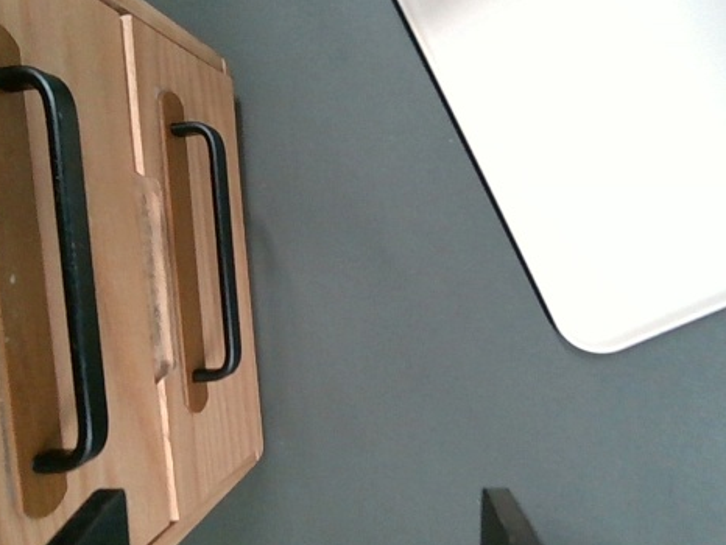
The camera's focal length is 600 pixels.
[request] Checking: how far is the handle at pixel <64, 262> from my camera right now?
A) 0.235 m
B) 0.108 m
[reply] A)
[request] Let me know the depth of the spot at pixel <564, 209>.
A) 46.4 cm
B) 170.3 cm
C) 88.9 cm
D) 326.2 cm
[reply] A)
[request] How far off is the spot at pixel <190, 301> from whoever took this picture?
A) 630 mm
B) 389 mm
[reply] B)
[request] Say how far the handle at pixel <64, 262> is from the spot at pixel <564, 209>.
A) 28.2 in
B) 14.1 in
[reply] B)
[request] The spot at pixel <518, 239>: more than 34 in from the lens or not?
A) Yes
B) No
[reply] B)
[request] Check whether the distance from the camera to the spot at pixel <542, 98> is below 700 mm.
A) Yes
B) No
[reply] A)
